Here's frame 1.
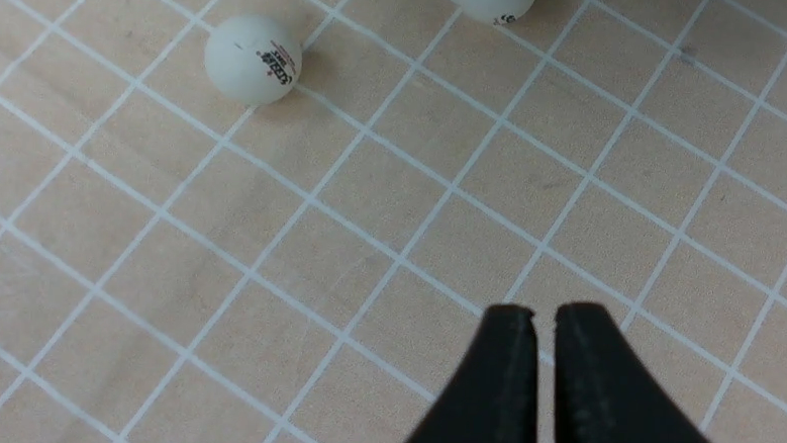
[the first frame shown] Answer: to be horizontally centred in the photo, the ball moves right.
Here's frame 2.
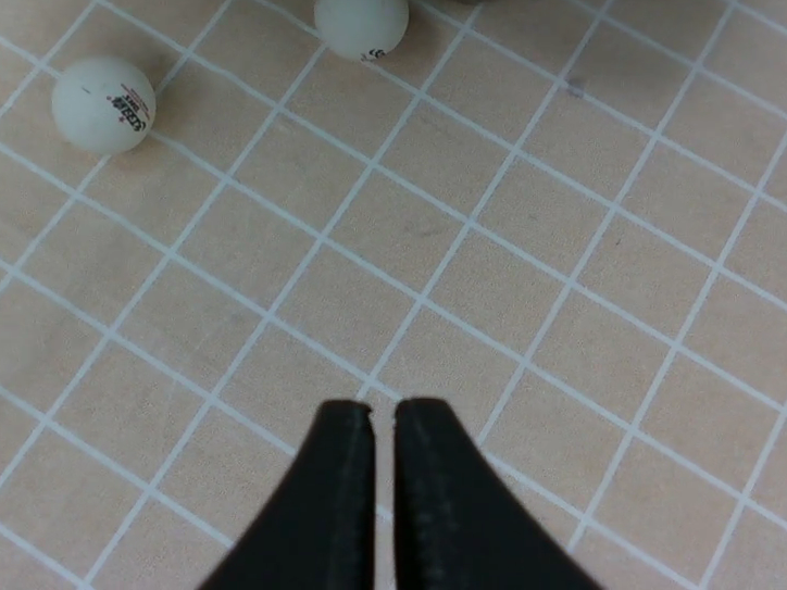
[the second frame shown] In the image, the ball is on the left.
